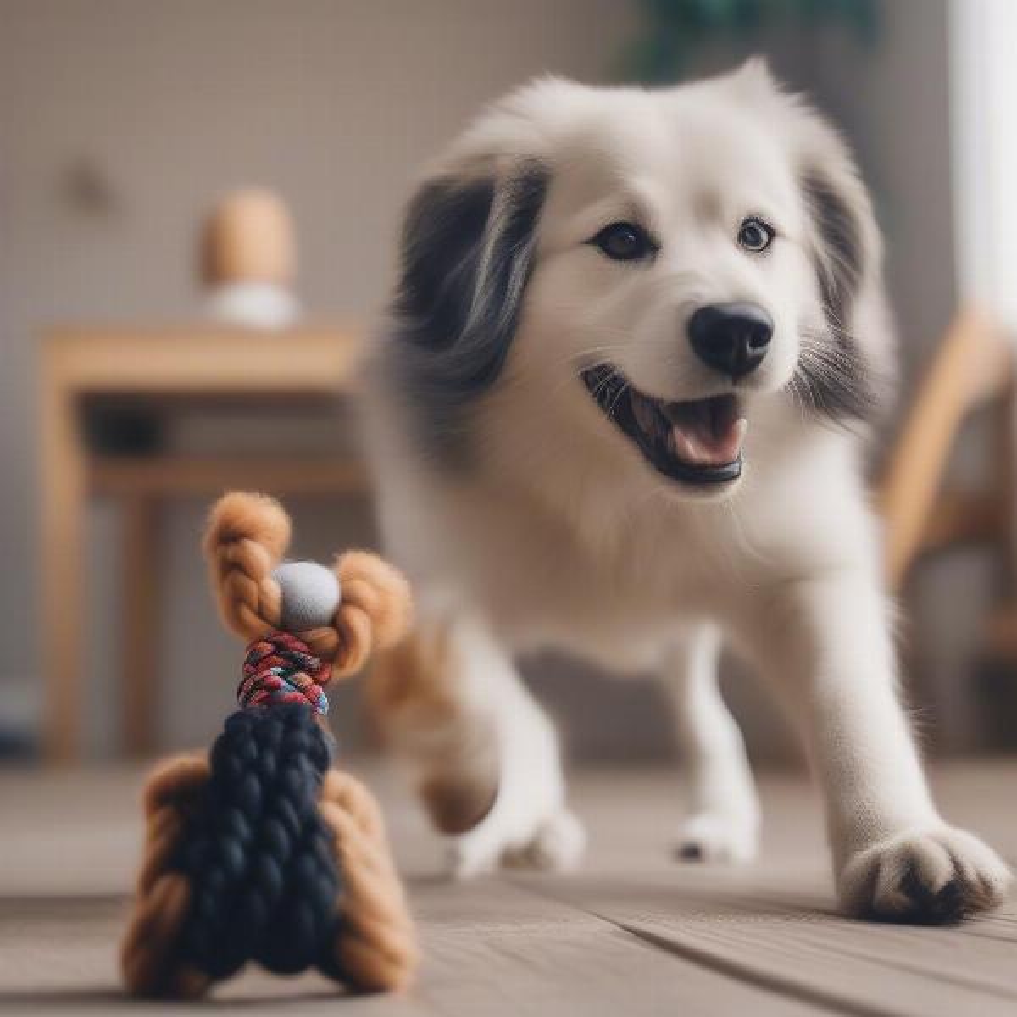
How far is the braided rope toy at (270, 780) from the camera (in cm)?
67.7
